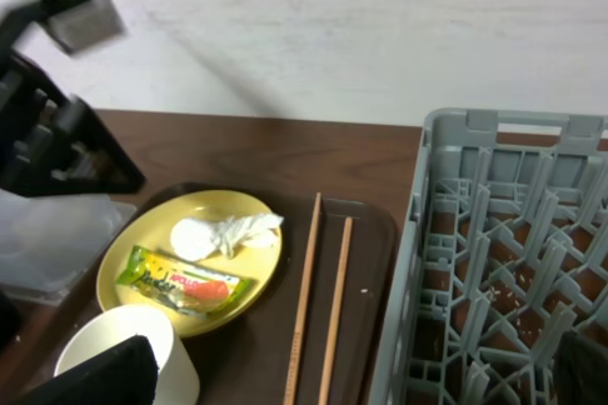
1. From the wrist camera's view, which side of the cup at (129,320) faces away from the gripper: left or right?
Left
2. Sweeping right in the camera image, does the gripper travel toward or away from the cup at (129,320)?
Away from
